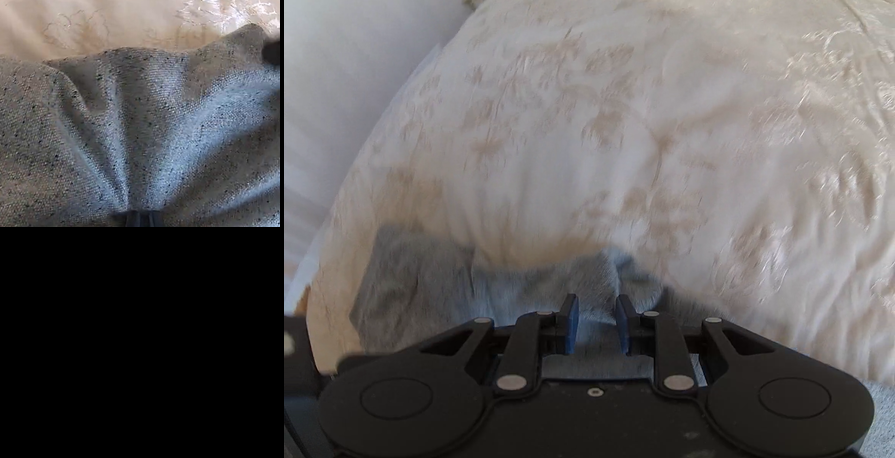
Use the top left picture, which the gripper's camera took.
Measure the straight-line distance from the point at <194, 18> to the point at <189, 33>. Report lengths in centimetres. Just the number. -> 2.1
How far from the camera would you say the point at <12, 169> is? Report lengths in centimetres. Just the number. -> 15.0
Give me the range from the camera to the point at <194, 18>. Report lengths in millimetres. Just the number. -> 253
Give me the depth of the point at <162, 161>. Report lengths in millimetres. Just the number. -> 167
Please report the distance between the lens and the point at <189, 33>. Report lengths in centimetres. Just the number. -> 24.3
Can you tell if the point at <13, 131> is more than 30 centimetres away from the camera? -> no
